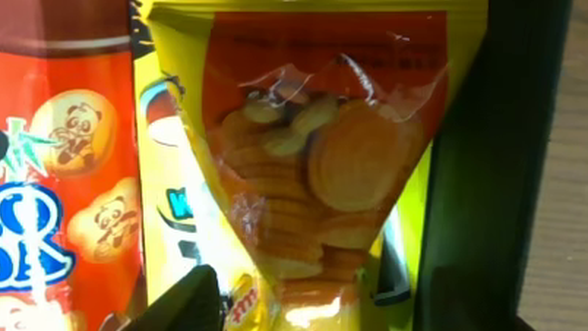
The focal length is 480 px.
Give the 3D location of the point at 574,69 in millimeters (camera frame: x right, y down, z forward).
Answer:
(88, -30, 142)

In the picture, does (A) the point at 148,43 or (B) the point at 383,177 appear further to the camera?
(A) the point at 148,43

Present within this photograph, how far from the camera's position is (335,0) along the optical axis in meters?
0.09

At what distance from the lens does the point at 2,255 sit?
116mm

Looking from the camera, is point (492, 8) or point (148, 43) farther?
point (148, 43)

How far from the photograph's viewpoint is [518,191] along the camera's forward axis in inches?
2.93

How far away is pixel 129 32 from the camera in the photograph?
0.370 feet

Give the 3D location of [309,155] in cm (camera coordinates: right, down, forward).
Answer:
(0.3, -0.2, 8.8)

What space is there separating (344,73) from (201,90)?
27mm

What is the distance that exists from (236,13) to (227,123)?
0.02 metres

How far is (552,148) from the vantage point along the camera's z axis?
0.15 metres

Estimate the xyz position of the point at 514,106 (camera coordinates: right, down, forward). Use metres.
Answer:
(0.037, -0.010, 0.076)

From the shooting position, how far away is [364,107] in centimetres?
8.6

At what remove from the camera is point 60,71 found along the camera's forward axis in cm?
10.5

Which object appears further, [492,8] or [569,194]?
[569,194]

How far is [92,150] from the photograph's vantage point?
115mm

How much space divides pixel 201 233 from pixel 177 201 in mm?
10

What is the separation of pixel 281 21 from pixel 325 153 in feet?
0.09

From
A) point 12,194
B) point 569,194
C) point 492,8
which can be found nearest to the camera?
point 492,8

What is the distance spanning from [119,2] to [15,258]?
0.212ft

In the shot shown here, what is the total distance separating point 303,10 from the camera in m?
0.09

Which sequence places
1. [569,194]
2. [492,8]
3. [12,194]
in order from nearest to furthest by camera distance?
1. [492,8]
2. [12,194]
3. [569,194]

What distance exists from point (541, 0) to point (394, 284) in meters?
0.09
